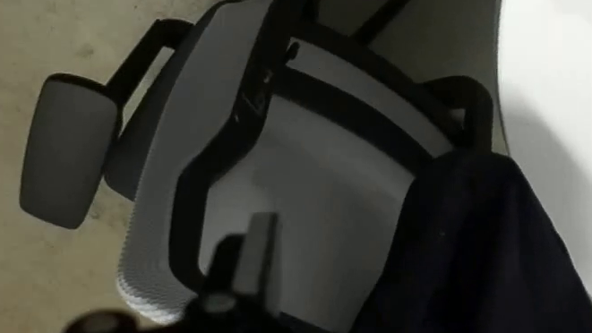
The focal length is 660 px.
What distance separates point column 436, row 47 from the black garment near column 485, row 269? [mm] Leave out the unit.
1041
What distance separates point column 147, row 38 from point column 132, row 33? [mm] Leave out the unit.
509
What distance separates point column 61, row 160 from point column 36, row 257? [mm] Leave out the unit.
1124
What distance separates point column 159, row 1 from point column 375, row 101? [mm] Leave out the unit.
727
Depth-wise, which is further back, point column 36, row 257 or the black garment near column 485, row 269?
point column 36, row 257
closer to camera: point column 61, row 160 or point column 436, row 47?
point column 61, row 160
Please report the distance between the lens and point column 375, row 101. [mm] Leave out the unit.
876
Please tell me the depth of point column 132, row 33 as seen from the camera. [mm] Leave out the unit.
1470
